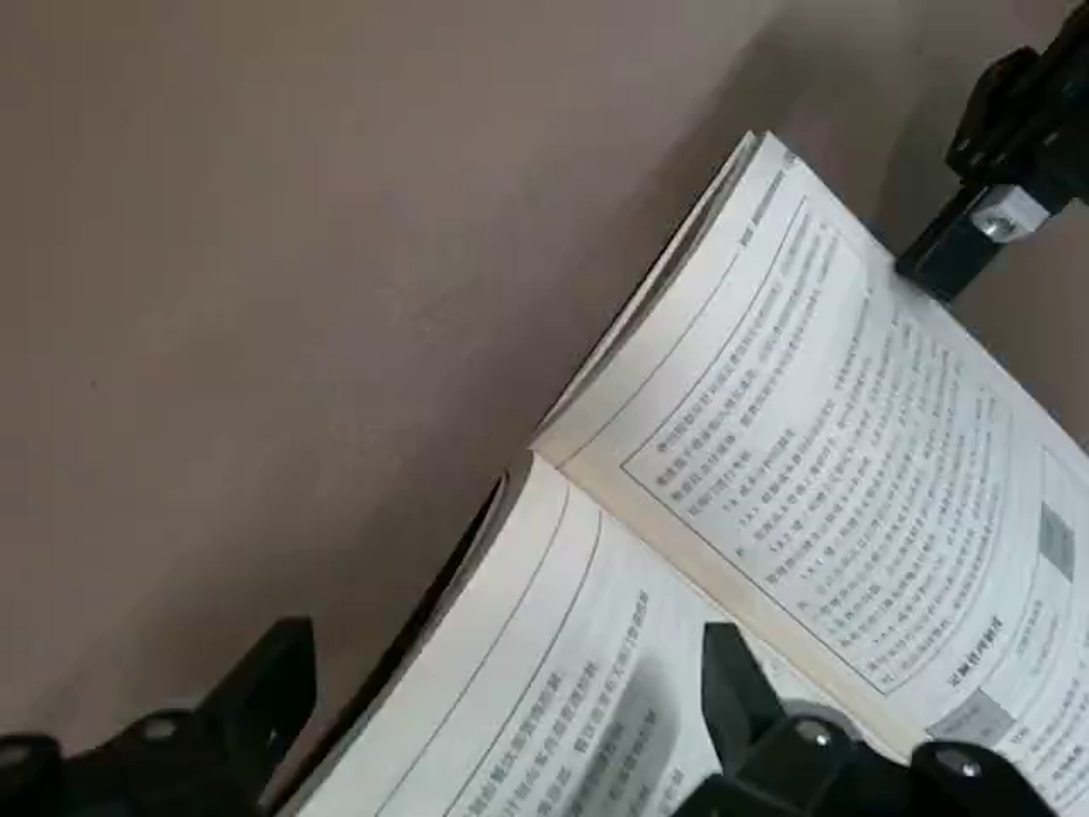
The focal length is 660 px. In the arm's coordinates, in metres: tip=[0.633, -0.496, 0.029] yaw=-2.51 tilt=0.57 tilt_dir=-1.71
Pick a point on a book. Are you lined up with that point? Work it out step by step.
Book: at (819, 458)
Spot straight below the gripper: (512, 632)
Offset right in the picture: about 0.097 m
Offset up in the picture: about 0.049 m
Picture right, in the arm's axes = (cos(yaw), sin(yaw)) = (cos(-2.51), sin(-2.51)) = (-0.807, -0.590)
Picture up, in the arm's axes = (-sin(yaw), cos(yaw)) = (0.590, -0.807)
Move = offset right * picture right + offset up * picture up = 0.097 * (-0.807, -0.590) + 0.049 * (0.590, -0.807) = (-0.049, -0.097) m
Target = tip + move = (0.633, -0.496) + (-0.049, -0.097) = (0.584, -0.593) m
Length of the move = sqrt((-0.049)^2 + (-0.097)^2) = 0.109 m
Lined up (within 0.02 m)? 0.109 >= 0.02, so no
